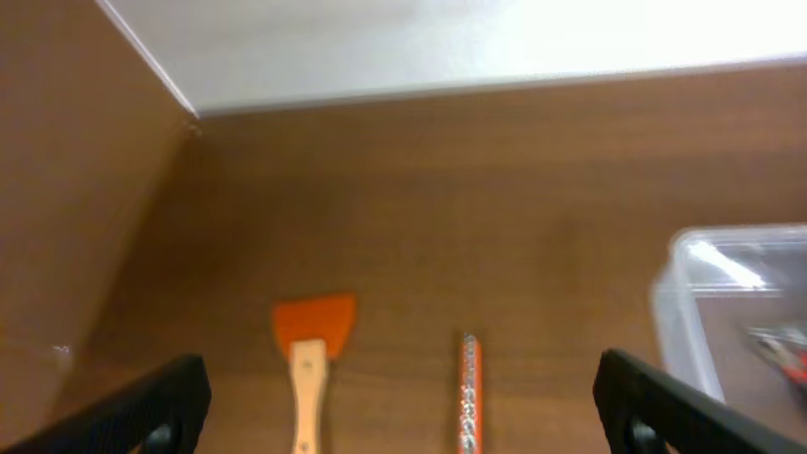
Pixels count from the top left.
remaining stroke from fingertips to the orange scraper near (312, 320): 11.6 inches.
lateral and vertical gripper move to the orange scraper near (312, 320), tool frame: Left by 4.1 inches, down by 8.8 inches.
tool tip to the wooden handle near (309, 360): 14.1 inches.
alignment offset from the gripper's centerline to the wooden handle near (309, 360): Left by 3.9 inches, down by 9.3 inches.
